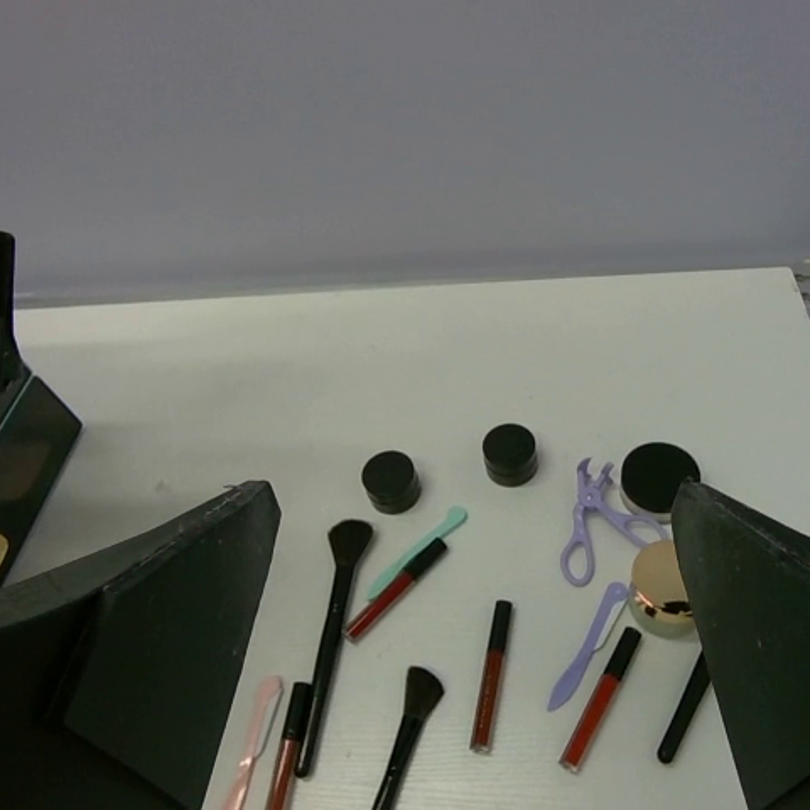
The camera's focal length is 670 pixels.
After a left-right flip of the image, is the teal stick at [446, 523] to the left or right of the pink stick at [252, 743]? left
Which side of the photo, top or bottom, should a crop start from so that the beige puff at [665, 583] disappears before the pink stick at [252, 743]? top
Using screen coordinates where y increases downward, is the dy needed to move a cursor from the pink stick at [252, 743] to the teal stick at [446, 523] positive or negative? negative
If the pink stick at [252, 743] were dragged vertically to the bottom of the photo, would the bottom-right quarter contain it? no
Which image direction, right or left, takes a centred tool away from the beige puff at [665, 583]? left
